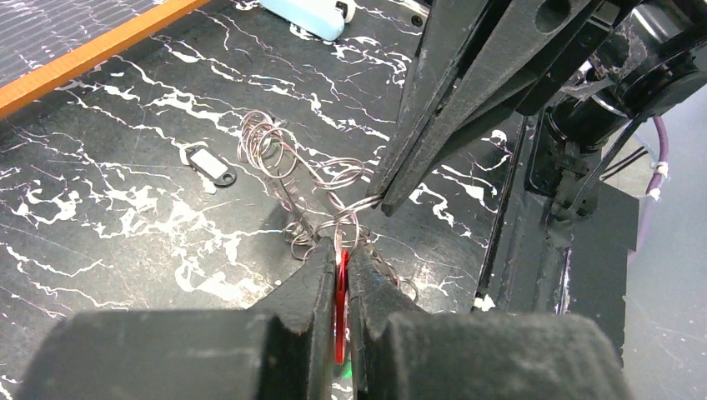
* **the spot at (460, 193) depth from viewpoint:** 33.4 cm.
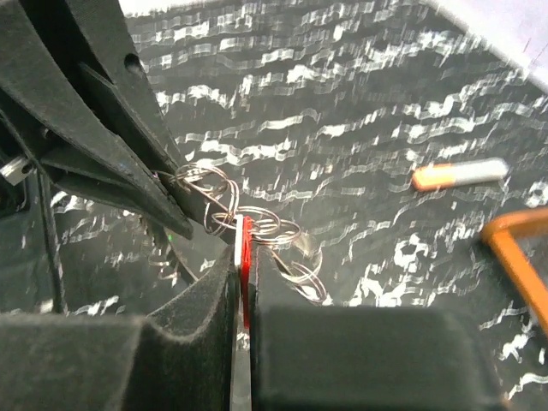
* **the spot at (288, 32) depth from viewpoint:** 62.1 cm.
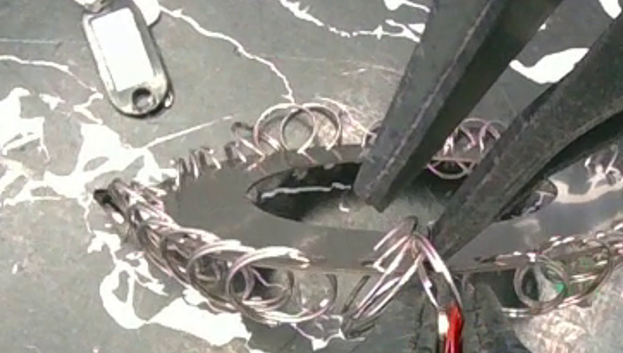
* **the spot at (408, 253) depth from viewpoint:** 14.7 cm.
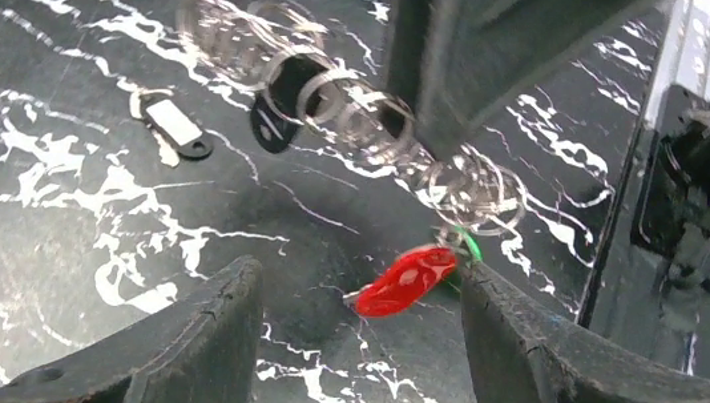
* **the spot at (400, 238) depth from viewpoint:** 31.7 cm.
